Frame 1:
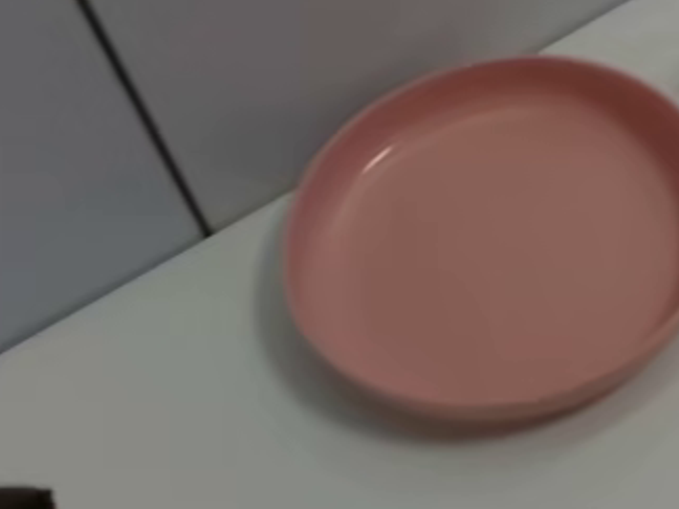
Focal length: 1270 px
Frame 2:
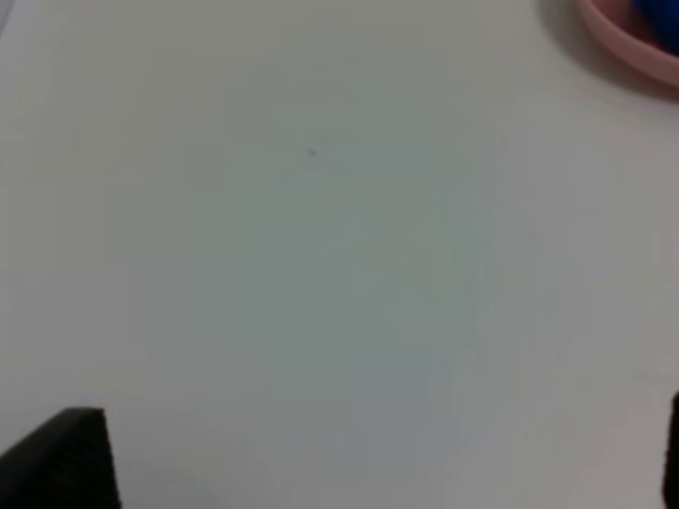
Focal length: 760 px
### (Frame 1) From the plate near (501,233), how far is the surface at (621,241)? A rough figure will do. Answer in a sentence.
The distance from the plate near (501,233) to the surface at (621,241) is 5cm.

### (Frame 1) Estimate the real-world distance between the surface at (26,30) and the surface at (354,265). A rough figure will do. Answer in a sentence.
The surface at (26,30) and the surface at (354,265) are 17cm apart.

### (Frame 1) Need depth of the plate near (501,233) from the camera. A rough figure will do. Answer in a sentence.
As far as I can tell, the plate near (501,233) is 57cm from the camera.

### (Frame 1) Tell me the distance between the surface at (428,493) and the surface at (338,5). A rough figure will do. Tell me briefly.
Straight-line distance, the surface at (428,493) to the surface at (338,5): 23cm.

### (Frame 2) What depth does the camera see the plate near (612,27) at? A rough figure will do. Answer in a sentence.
The camera's distance to the plate near (612,27) comes out to 44cm.

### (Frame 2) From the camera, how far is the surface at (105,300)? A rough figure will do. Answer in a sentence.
Along the camera's viewing axis, the surface at (105,300) is 40cm out.

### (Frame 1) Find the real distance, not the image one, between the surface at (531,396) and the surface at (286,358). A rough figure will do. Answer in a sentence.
The surface at (286,358) lies at a distance from the surface at (531,396) of about 13cm.

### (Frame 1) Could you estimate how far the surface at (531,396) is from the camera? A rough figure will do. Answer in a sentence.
Seen from the camera, the surface at (531,396) lies at a depth of 48cm.

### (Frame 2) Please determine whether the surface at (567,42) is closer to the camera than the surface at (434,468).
No.

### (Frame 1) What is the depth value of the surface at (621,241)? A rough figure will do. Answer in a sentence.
The surface at (621,241) sits 55cm from the camera.

